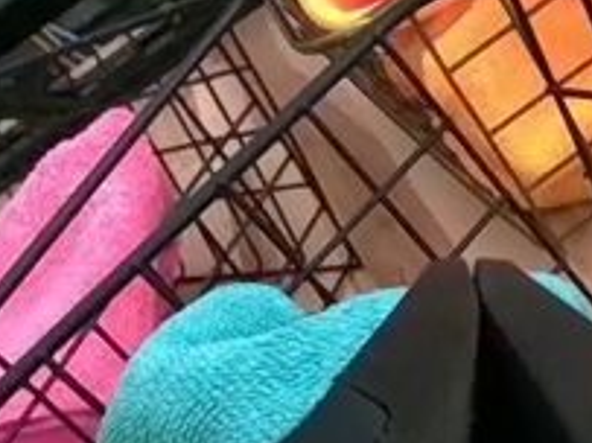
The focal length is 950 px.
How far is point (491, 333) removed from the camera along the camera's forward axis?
8.8 cm

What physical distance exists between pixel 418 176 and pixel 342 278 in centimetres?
5.9

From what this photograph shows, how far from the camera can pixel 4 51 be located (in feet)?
3.80

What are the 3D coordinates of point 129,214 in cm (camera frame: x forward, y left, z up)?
(38.8, 6.5, 0.4)

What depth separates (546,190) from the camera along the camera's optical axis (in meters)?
0.34

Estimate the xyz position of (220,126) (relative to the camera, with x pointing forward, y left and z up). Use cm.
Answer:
(60.9, 4.6, 6.1)

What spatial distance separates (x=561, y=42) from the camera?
306 mm

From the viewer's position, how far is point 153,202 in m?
0.40

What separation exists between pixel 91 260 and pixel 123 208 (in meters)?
0.03

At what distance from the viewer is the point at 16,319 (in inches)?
15.32

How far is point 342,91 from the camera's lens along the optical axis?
53.1cm

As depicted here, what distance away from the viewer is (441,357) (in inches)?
3.14

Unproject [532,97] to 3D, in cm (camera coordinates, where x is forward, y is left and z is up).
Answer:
(31.0, -7.9, 4.2)

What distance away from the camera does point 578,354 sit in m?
0.08
